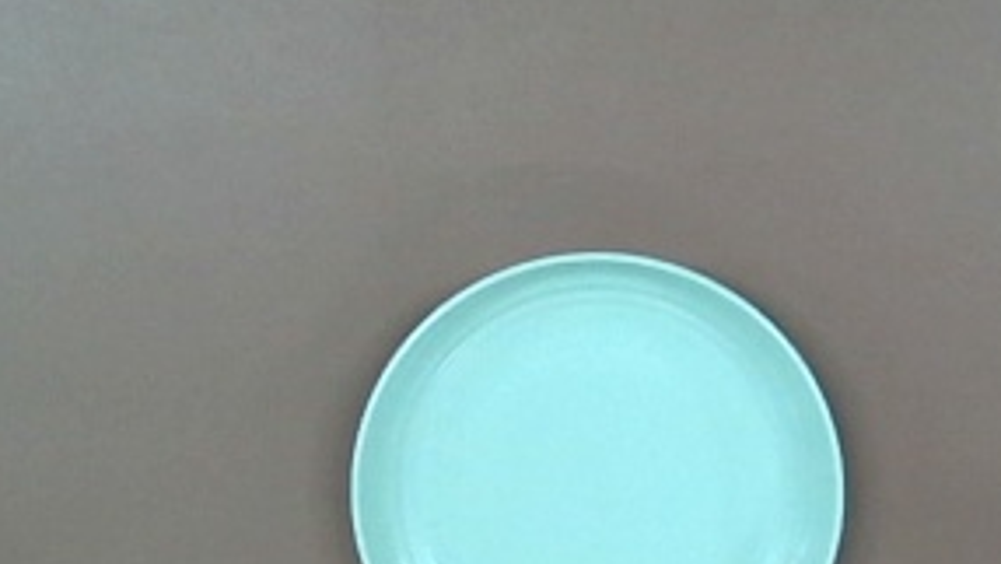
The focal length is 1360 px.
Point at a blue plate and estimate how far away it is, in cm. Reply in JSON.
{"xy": [596, 467], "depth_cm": 56.6}
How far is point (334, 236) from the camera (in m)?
0.553
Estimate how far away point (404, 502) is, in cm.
56.1
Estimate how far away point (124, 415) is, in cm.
56.5
